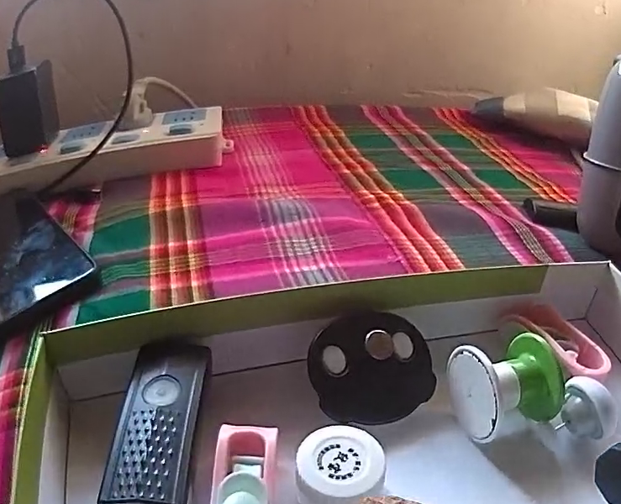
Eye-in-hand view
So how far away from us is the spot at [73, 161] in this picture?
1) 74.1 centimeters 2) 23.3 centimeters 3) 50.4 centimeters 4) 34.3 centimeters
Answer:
4)
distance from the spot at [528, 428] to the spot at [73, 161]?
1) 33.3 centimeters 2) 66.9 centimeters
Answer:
1)
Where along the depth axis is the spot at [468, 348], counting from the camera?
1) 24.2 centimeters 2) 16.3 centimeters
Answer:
2)
